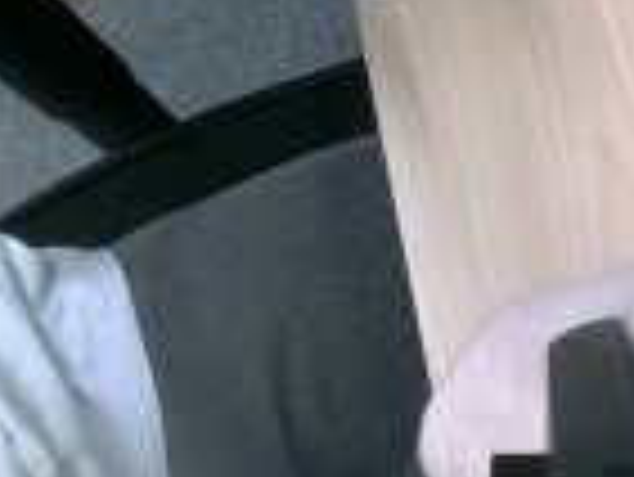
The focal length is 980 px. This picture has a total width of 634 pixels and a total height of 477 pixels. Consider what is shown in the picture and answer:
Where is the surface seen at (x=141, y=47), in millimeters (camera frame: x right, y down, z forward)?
(-210, -239, 1355)

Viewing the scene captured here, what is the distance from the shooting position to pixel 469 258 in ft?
0.995

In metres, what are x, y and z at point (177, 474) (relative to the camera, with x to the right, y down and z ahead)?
(-0.055, 0.096, 0.412)

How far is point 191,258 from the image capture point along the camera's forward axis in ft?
1.507

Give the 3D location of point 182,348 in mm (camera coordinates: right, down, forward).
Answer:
(-55, 48, 437)

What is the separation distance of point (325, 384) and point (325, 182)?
93 millimetres

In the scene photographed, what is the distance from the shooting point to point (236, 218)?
464 mm

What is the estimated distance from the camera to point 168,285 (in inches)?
17.95

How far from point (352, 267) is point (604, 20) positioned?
0.164 metres

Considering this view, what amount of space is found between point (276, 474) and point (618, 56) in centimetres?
22.6

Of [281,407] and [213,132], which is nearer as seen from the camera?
[281,407]

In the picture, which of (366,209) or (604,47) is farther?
(366,209)

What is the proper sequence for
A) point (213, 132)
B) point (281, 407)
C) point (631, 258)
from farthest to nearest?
point (213, 132) → point (281, 407) → point (631, 258)

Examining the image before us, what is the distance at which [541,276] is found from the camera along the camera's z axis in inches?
11.37

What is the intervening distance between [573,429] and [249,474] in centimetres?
34.3

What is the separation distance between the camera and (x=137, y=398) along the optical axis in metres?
0.424

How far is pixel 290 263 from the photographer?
0.436m

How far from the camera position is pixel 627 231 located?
0.278m

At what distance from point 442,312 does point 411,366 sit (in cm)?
11.4

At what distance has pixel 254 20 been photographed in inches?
49.80

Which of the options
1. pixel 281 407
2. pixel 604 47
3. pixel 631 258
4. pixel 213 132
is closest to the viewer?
pixel 631 258

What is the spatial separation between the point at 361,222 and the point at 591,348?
0.320 meters

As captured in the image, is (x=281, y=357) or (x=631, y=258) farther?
(x=281, y=357)
